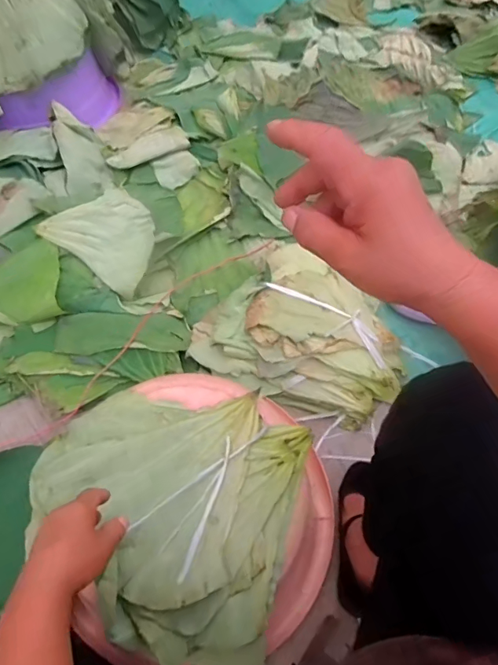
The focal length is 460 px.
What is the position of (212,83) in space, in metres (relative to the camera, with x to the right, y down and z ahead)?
(-0.117, -0.785, 1.452)

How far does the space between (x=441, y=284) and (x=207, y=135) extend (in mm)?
1126

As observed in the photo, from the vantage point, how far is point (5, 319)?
0.94 meters

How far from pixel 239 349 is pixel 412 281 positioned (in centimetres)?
67.1

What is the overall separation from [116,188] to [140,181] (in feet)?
0.27

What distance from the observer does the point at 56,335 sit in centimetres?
93.1

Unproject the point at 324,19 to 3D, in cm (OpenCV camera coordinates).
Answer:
(27.0, -113.6, 168.6)

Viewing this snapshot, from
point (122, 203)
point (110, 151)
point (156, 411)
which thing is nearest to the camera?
point (156, 411)

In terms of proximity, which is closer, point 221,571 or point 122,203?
point 221,571

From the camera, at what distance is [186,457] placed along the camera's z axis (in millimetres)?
659

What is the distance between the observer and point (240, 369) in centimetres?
92.0

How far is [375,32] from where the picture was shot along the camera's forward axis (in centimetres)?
161.7

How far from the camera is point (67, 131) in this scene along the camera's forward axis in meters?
1.10

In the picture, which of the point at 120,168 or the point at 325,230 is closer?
the point at 325,230

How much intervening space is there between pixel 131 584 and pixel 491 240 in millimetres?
1045

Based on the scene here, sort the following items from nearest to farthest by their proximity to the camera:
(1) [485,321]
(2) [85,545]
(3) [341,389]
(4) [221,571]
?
(1) [485,321], (2) [85,545], (4) [221,571], (3) [341,389]

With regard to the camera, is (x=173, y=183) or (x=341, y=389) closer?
(x=341, y=389)

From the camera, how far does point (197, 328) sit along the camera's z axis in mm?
969

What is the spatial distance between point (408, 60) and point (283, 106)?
551 millimetres

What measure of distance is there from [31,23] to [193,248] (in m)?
0.71

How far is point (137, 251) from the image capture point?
40.45 inches

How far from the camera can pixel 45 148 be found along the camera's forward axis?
1131 millimetres

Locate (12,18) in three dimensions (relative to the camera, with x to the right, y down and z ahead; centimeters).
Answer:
(-59.5, -78.7, 113.1)
